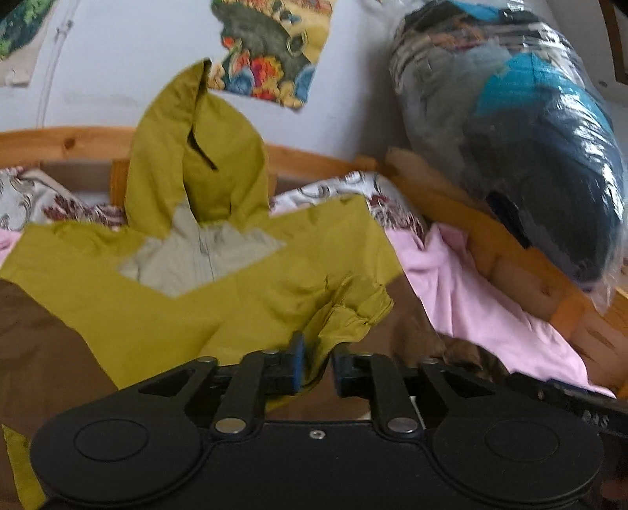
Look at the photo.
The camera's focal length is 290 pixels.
distance from camera to pixel (434, 278):
15.4 inches
camera range to pixel (358, 243):
14.4 inches
dist pixel (355, 223) to pixel (289, 256):
4.0 inches
pixel (385, 376) z distance from camera:
3.3 inches
camera depth of pixel (429, 337):
11.6 inches
pixel (289, 256) range from camera:
13.4 inches
pixel (355, 223) observed depth:
14.9 inches
